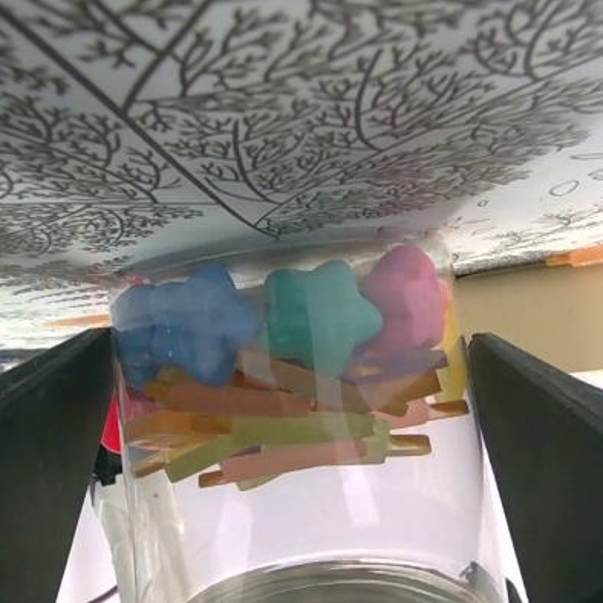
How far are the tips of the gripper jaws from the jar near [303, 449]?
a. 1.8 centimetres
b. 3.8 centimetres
b
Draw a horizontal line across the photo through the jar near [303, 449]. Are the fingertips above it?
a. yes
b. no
a
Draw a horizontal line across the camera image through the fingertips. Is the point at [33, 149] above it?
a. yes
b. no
a
